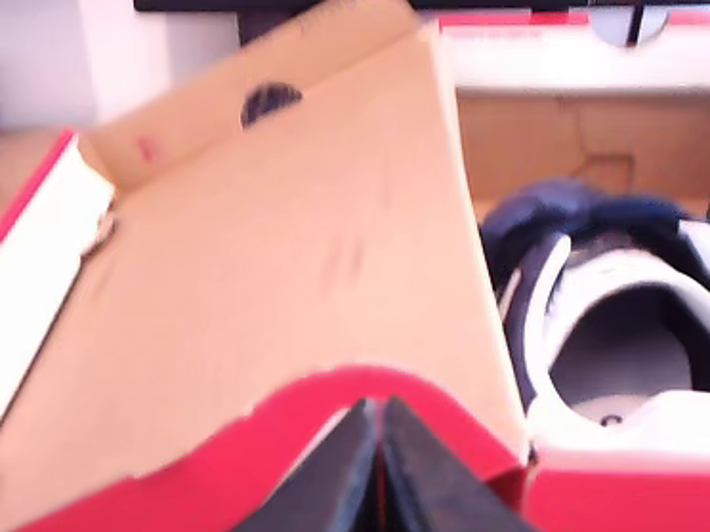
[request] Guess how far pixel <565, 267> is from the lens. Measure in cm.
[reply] 30.5cm
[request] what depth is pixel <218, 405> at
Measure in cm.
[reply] 26.0cm
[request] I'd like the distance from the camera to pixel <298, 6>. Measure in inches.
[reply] 19.2in
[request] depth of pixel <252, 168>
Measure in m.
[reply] 0.424m
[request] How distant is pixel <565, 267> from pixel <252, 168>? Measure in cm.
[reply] 17.9cm
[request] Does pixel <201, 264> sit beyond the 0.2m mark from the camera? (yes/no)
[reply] yes
